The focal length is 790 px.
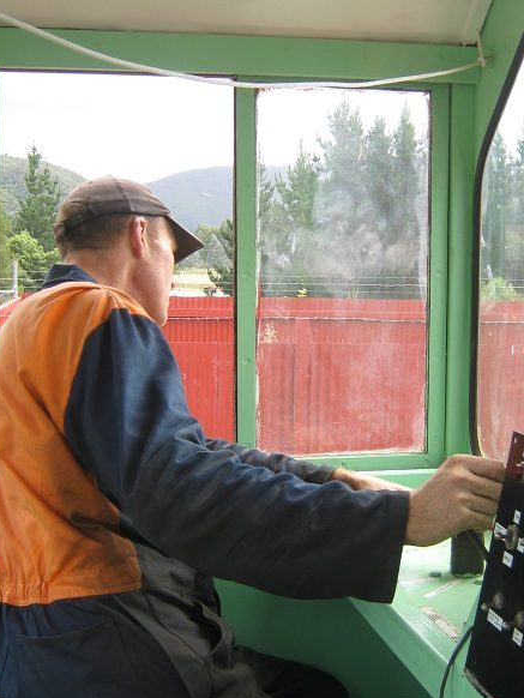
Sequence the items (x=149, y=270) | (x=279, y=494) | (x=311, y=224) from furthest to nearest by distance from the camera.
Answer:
(x=311, y=224) → (x=149, y=270) → (x=279, y=494)

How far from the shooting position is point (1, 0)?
1.88m

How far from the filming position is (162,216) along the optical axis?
68.0 inches

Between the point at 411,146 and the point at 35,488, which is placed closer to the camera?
the point at 35,488

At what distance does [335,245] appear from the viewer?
2.07 metres

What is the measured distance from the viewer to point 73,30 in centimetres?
193

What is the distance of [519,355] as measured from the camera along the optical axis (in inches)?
73.2

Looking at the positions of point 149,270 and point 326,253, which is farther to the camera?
point 326,253

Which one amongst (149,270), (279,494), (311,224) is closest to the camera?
(279,494)

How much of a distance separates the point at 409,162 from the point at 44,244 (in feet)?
3.16

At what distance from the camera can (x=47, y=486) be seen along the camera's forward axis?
1.36m

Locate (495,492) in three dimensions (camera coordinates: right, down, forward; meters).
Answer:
(0.33, 0.20, 1.12)

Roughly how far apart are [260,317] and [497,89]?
31.9 inches

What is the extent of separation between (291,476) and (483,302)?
1.02m

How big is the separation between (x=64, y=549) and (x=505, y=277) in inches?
47.5

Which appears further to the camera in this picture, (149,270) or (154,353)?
(149,270)

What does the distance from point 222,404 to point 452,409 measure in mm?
615

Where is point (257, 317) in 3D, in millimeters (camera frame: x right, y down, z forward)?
(-12, -83, 2064)

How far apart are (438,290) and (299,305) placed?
373 millimetres

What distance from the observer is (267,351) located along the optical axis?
6.85 feet

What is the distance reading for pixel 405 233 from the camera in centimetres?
210

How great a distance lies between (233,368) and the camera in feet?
6.84

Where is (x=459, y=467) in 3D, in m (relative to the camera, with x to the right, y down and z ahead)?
(0.28, 0.17, 1.14)
